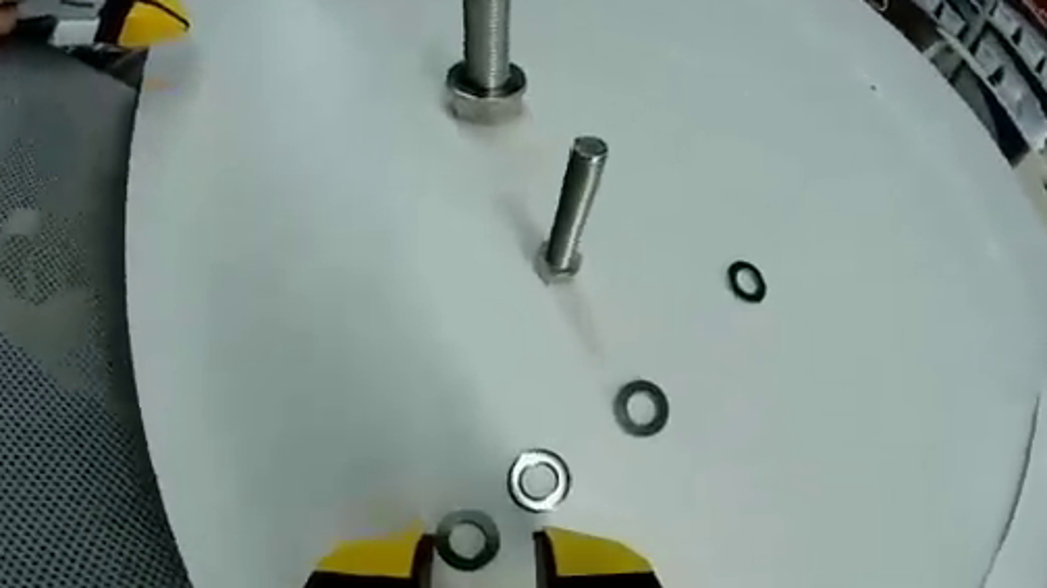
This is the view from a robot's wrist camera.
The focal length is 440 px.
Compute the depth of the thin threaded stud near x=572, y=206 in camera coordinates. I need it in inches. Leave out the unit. 4.7
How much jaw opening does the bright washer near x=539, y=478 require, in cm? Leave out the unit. 2.0
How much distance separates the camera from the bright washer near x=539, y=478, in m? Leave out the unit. 0.130
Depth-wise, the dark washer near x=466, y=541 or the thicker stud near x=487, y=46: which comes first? dark washer
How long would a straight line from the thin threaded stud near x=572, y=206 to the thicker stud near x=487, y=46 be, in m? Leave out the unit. 0.089
